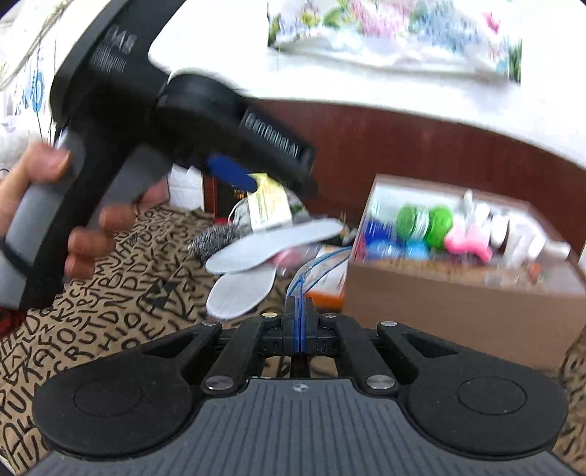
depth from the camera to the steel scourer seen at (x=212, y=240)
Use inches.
around 16.2 in
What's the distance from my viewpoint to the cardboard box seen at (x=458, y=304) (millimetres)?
around 209 mm
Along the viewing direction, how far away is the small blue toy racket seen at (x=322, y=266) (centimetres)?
around 38.3 cm
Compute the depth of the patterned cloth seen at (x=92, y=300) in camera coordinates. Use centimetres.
around 30.6 cm
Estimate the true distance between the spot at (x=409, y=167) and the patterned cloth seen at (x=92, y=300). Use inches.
around 21.3 in
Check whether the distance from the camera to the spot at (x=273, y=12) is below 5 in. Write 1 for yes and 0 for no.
0
